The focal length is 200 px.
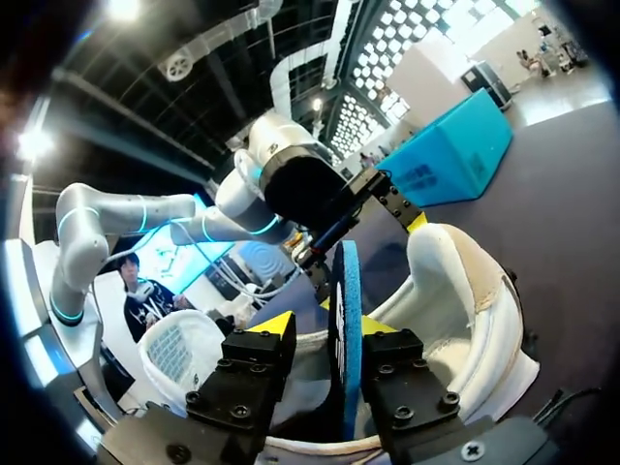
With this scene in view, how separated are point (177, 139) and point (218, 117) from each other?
4.394 ft

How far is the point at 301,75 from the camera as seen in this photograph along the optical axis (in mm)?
4868

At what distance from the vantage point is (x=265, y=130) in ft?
0.940

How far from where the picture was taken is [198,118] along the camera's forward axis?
4096 mm

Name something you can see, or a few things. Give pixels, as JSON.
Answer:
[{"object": "insole", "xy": [344, 321]}]

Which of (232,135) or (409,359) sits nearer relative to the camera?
(409,359)

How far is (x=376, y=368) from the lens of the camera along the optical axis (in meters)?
0.065

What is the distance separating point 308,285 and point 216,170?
718.2cm

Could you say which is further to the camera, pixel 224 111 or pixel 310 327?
pixel 224 111

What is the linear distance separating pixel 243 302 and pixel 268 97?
580.9 cm

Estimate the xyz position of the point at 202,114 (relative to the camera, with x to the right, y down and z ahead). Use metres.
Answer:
(-3.299, -3.371, 4.096)

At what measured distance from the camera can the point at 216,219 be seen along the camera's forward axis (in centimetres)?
43.3

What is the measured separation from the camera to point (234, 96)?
426.9 centimetres

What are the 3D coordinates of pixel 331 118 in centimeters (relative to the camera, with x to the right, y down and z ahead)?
(32.1, -481.2, 721.8)

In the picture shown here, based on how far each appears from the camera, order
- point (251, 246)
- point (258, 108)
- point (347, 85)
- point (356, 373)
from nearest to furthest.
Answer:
1. point (356, 373)
2. point (251, 246)
3. point (258, 108)
4. point (347, 85)

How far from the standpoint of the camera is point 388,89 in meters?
4.939

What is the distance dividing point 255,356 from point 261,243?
3.281 metres

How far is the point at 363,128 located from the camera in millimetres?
6676
